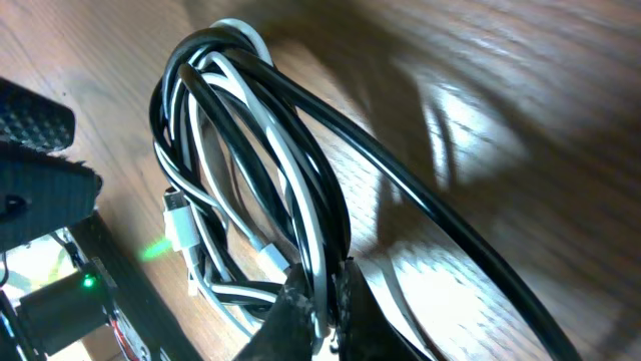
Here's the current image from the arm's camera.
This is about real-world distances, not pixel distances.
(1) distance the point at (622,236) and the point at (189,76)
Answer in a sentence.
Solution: The segment joining the point at (622,236) and the point at (189,76) has a length of 11.2 cm.
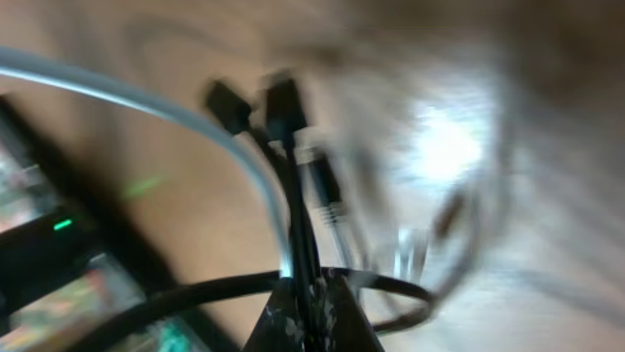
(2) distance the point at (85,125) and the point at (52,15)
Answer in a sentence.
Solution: The segment joining the point at (85,125) and the point at (52,15) has a length of 8.5 cm.
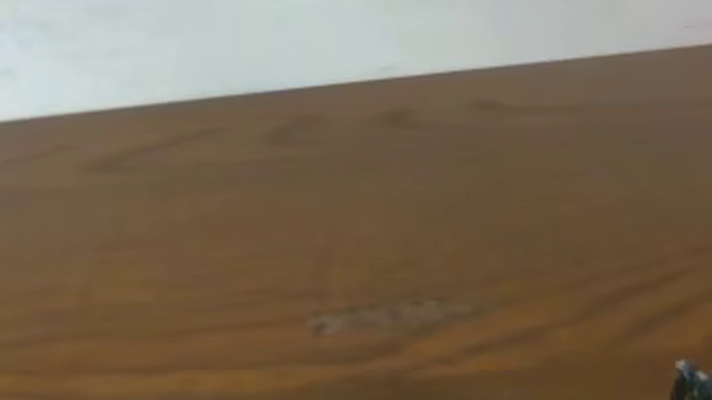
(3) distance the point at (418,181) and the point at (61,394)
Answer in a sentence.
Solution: The segment joining the point at (418,181) and the point at (61,394) has a length of 25.1 cm.
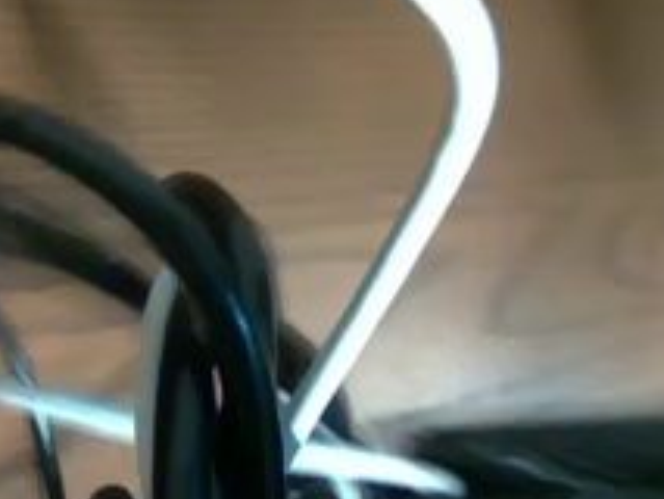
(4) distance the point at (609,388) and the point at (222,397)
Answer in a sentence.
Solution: The segment joining the point at (609,388) and the point at (222,397) has a length of 48.4 cm.
